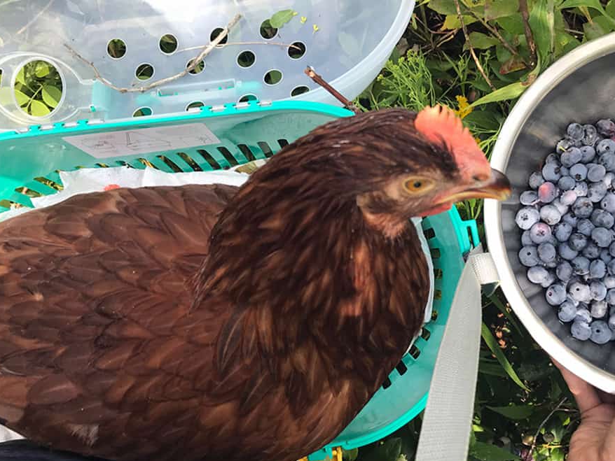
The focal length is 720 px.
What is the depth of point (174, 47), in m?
0.622
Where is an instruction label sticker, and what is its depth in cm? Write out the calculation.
Location: (143, 140)
Opposite edges: (66, 142), (216, 136)
Apparent size = sqrt((216 - 66)**2 + (142 - 136)**2) = 150 px
Real size ~ 10.5 cm
Distance from the camera = focal length * real size / apparent size = 720 * 10.5 / 150 = 50.4 cm
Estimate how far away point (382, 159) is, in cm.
29.5
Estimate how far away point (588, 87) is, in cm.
47.1
